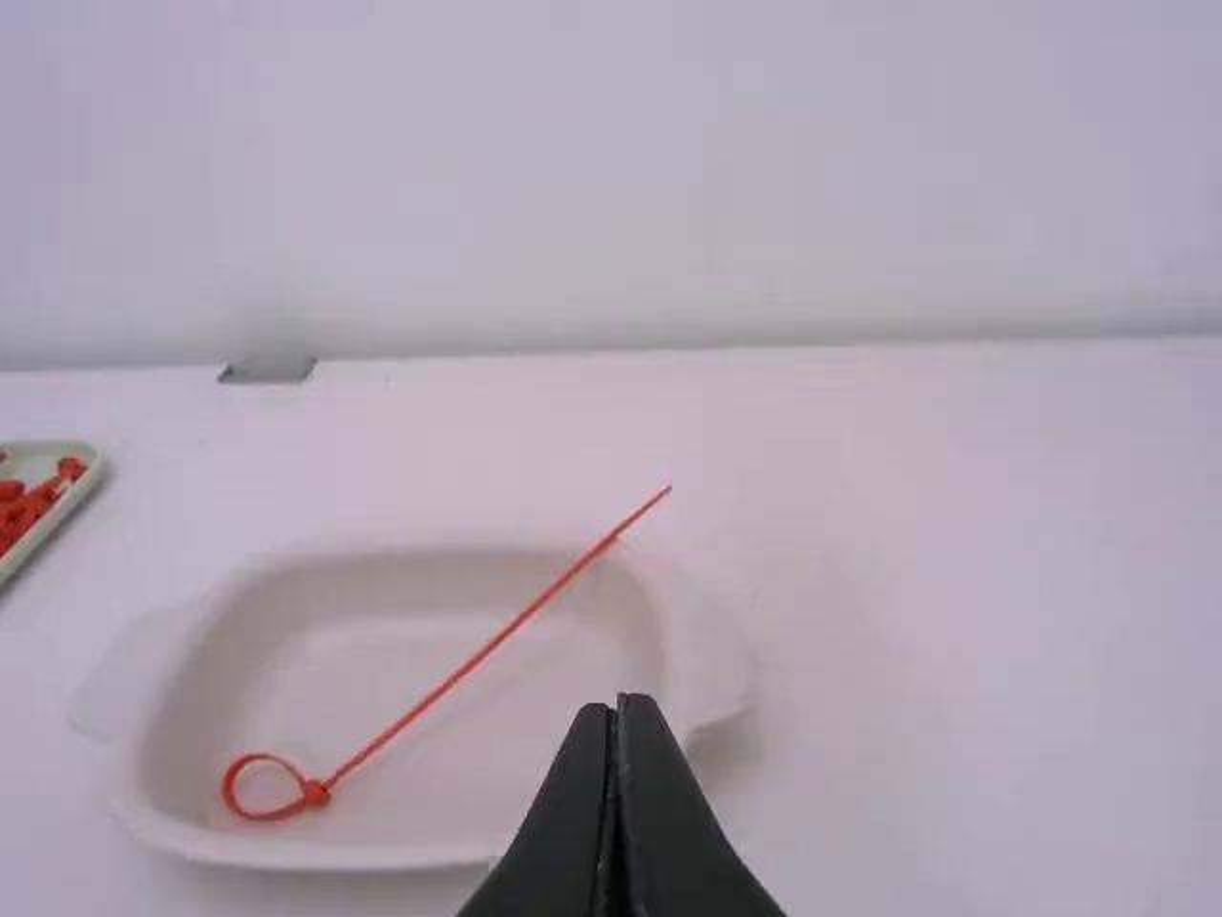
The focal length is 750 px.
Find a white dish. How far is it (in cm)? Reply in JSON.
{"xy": [308, 650], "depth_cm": 32.2}
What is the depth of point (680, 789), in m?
0.07
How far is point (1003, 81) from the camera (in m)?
0.48
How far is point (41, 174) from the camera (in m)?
0.50
